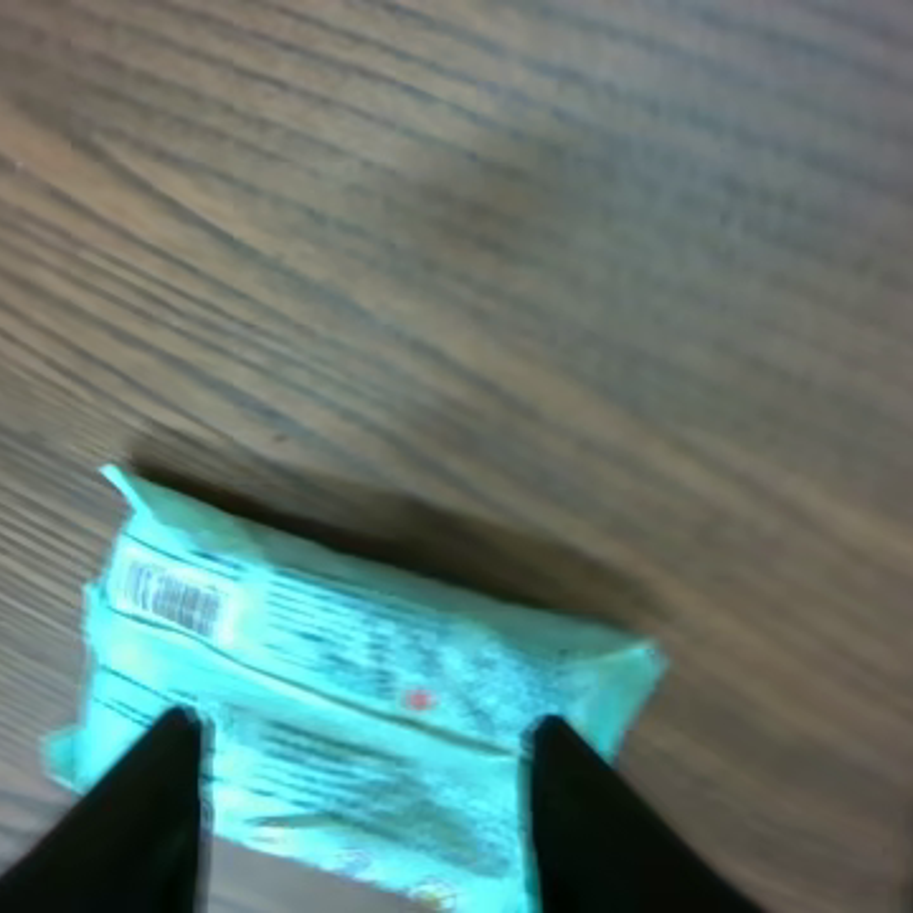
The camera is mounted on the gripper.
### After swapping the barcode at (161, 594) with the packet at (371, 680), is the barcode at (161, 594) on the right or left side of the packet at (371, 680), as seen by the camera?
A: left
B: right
B

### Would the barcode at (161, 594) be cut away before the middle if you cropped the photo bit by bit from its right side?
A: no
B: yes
A

